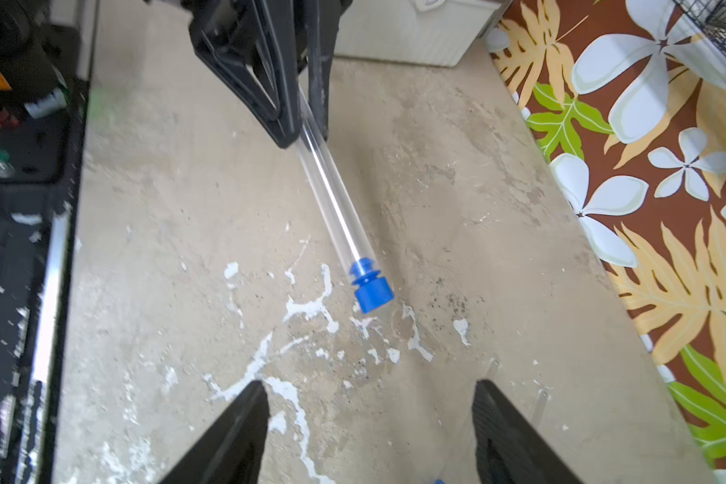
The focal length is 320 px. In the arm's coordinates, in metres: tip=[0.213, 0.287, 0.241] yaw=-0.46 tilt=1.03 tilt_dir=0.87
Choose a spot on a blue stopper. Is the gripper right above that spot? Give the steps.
Blue stopper: at (372, 292)
Going straight down, the gripper lands at: (271, 405)
Gap right in the picture ≈ 0.008 m
Gap up in the picture ≈ 0.036 m
Picture right, in the arm's axes = (cos(yaw), sin(yaw)) = (cos(-0.46), sin(-0.46)) = (0.896, -0.444)
Picture up, in the arm's axes = (-sin(yaw), cos(yaw)) = (0.444, 0.896)
Move = gap right × picture right + gap up × picture up = 0.008 × (0.896, -0.444) + 0.036 × (0.444, 0.896) = (0.023, 0.029) m
New position = tip + move = (0.213, 0.287) + (0.023, 0.029) = (0.236, 0.316) m
Distance to move = √(0.023² + 0.029²) = 0.037 m
Lined up (within 0.02 m)? 0.037 ≥ 0.02, so no
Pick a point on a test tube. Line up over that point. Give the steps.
Test tube: at (338, 210)
Going straight down, the gripper lands at: (271, 405)
Gap right in the picture ≈ -0.009 m (measured in the arm's xy plane; from this camera angle, the point appears right of the landing spot)
Gap up in the picture ≈ 0.069 m
Picture right, in the arm's axes = (cos(yaw), sin(yaw)) = (cos(-0.46), sin(-0.46)) = (0.896, -0.444)
Picture up, in the arm's axes = (-sin(yaw), cos(yaw)) = (0.444, 0.896)
Move = gap right × picture right + gap up × picture up = -0.009 × (0.896, -0.444) + 0.069 × (0.444, 0.896) = (0.023, 0.066) m
New position = tip + move = (0.213, 0.287) + (0.023, 0.066) = (0.236, 0.353) m
Distance to move = √(0.023² + 0.066²) = 0.070 m
Already lined up (within 0.02 m)? 0.070 ≥ 0.02, so no
